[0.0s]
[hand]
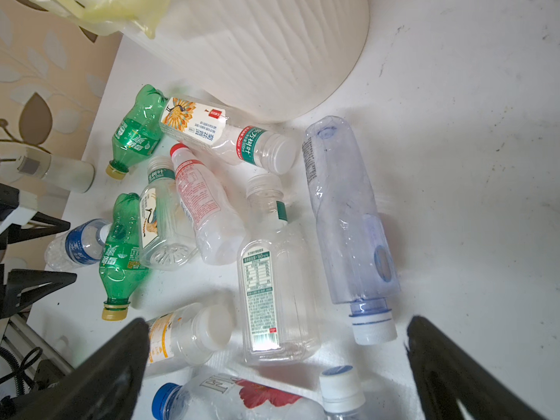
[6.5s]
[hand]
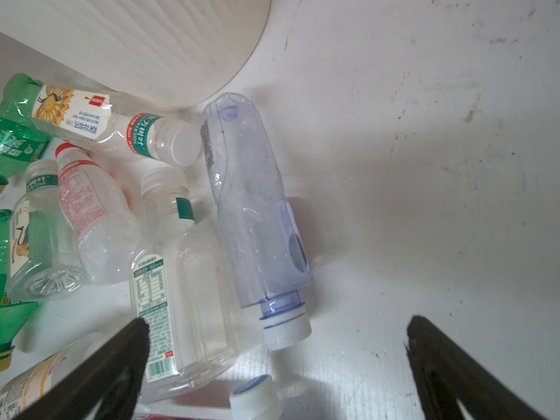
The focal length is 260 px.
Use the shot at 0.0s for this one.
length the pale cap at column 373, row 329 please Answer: Roughly 31 millimeters
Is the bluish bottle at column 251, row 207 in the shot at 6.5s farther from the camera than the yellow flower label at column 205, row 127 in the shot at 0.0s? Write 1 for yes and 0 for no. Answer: 0
